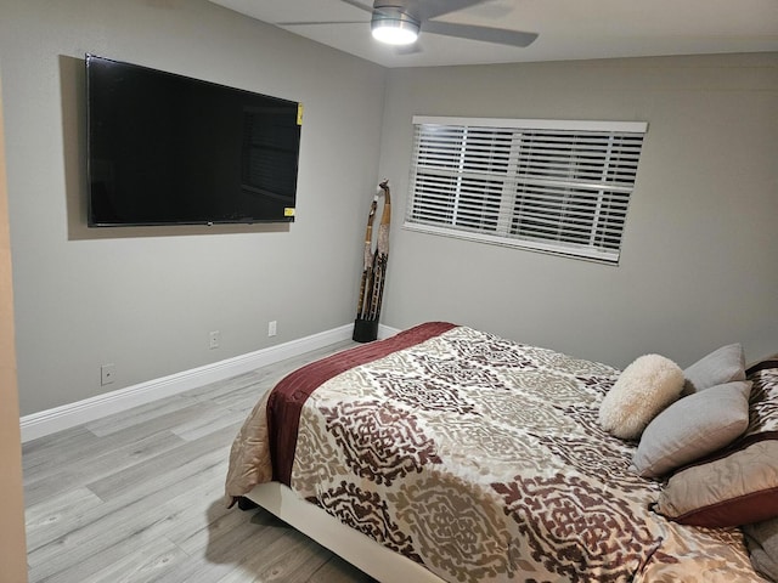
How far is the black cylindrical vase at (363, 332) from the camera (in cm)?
460.5
